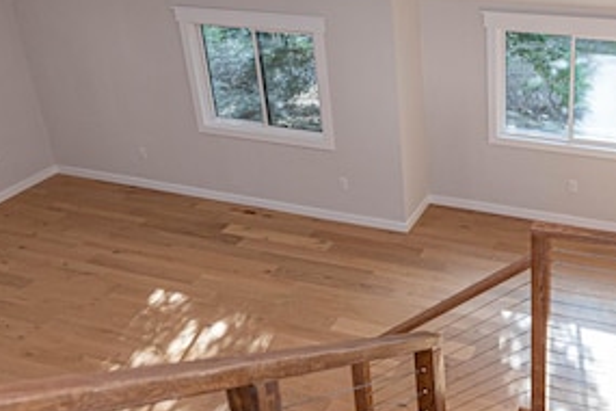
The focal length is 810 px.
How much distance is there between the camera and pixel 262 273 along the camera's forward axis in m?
6.06

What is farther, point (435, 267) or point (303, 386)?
point (435, 267)

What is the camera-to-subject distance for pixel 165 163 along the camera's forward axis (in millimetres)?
7402

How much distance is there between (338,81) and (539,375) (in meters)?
3.38

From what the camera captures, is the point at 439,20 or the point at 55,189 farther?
the point at 55,189

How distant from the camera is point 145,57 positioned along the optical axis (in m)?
7.00

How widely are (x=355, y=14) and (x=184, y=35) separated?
1.51 m

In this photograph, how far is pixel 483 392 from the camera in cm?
482

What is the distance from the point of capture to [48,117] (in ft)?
25.4

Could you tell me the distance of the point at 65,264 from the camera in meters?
6.28

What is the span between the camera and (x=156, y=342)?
531 cm

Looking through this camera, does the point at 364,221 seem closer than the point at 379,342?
No

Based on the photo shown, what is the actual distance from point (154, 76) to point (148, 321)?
2.48m

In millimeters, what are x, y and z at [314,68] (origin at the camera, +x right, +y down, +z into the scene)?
(35, -1075, 6480)

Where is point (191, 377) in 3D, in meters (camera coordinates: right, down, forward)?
(-0.16, 0.24, 1.12)

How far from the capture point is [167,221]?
6906 millimetres

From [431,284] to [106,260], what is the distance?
8.18 ft

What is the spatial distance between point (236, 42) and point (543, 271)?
4007mm

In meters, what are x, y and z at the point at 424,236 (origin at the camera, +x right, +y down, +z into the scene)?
(0.89, 0.25, 6.52)

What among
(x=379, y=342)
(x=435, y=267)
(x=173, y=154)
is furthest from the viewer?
(x=173, y=154)

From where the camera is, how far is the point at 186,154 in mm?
7257

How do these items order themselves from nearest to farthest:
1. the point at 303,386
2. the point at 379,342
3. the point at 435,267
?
the point at 379,342 → the point at 303,386 → the point at 435,267

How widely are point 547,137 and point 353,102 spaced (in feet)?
4.84
